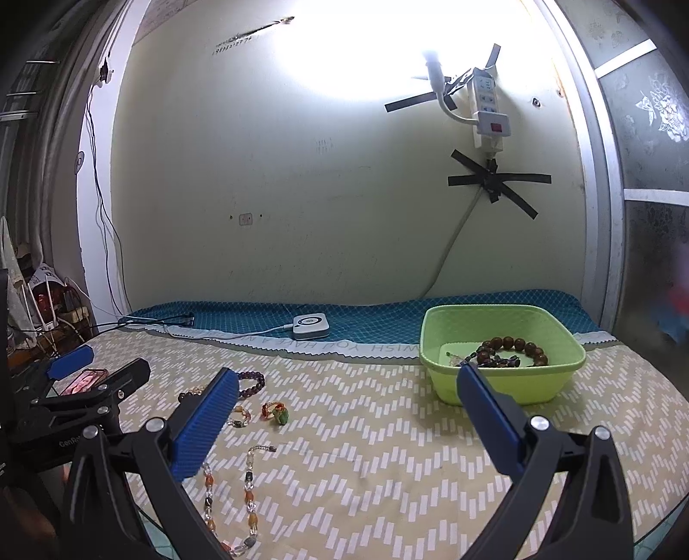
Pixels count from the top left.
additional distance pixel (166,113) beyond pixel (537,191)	3 in.
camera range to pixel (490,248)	17 in.
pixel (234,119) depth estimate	18 in.
